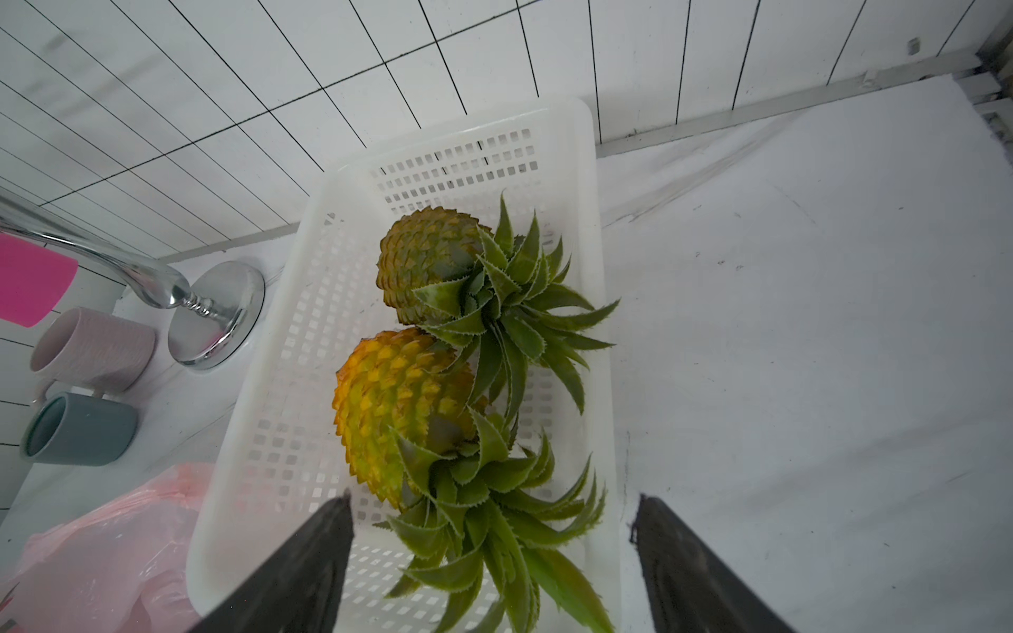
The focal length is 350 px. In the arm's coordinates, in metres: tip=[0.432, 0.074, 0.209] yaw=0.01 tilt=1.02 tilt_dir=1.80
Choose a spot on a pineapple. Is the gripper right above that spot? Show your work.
Pineapple: at (472, 284)
Going straight down, the gripper lands at: (546, 525)
Gap right in the picture ≈ -0.035 m
Gap up in the picture ≈ 0.119 m
Picture right, in the arm's axes = (cos(yaw), sin(yaw)) = (cos(0.01), sin(0.01)) = (1.000, 0.010)
Picture up, in the arm's axes = (-sin(yaw), cos(yaw)) = (-0.010, 1.000)
Move = gap right × picture right + gap up × picture up = -0.035 × (1.000, 0.010) + 0.119 × (-0.010, 1.000) = (-0.036, 0.119) m
New position = tip + move = (0.432, 0.074) + (-0.036, 0.119) = (0.396, 0.193) m
Length of the move = √((-0.036)² + 0.119²) = 0.124 m
Lined up (within 0.02 m)? 0.124 ≥ 0.02, so no
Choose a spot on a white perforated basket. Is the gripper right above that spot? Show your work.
White perforated basket: at (522, 150)
Going straight down, the gripper lands at: (546, 525)
Gap right in the picture ≈ -0.009 m
Gap up in the picture ≈ 0.276 m
Picture right, in the arm's axes = (cos(yaw), sin(yaw)) = (cos(0.01), sin(0.01)) = (1.000, 0.010)
Picture up, in the arm's axes = (-sin(yaw), cos(yaw)) = (-0.010, 1.000)
Move = gap right × picture right + gap up × picture up = -0.009 × (1.000, 0.010) + 0.276 × (-0.010, 1.000) = (-0.012, 0.276) m
New position = tip + move = (0.432, 0.074) + (-0.012, 0.276) = (0.420, 0.350) m
Length of the move = √((-0.012)² + 0.276²) = 0.276 m
Lined up (within 0.02 m)? 0.276 ≥ 0.02, so no
